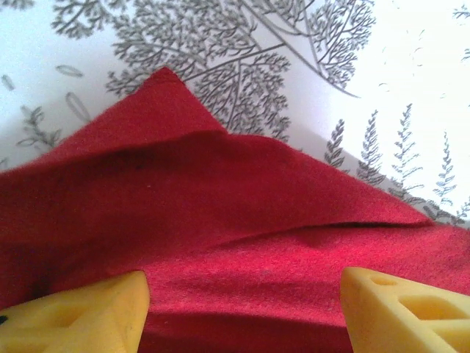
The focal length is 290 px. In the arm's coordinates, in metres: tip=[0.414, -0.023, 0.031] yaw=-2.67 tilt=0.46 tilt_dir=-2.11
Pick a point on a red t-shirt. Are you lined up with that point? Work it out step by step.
Red t-shirt: pixel (235, 243)
Going straight down, the gripper lands at: (234, 270)
Offset right in the picture ~ 0.001 m
Offset up in the picture ~ 0.008 m
Picture right, in the arm's axes = (cos(yaw), sin(yaw)) = (cos(-2.67), sin(-2.67)) = (-0.891, -0.454)
Picture up, in the arm's axes = (-sin(yaw), cos(yaw)) = (0.454, -0.891)
Move = offset right * picture right + offset up * picture up = 0.001 * (-0.891, -0.454) + 0.008 * (0.454, -0.891) = (0.003, -0.008) m
New position = tip + move = (0.414, -0.023) + (0.003, -0.008) = (0.417, -0.031) m
Length of the move = sqrt(0.003**2 + (-0.008)**2) = 0.009 m
Lined up (within 0.02 m)? 0.009 < 0.02, so yes
